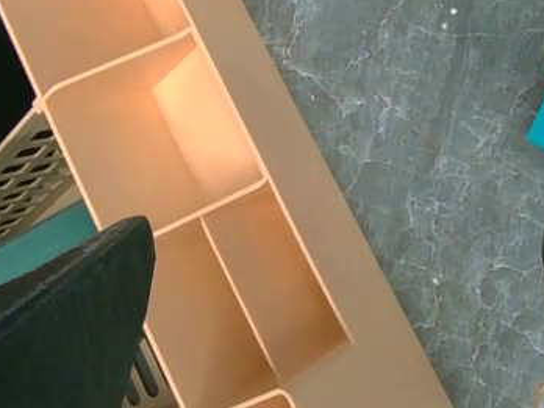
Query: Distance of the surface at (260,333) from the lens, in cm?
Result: ~30.1 cm
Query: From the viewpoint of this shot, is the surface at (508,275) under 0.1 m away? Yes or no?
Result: no
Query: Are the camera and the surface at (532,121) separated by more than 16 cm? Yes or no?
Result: yes
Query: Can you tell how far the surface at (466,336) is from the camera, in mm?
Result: ~305 mm
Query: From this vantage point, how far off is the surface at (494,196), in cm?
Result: ~28.0 cm
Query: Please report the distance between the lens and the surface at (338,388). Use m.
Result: ~0.277 m
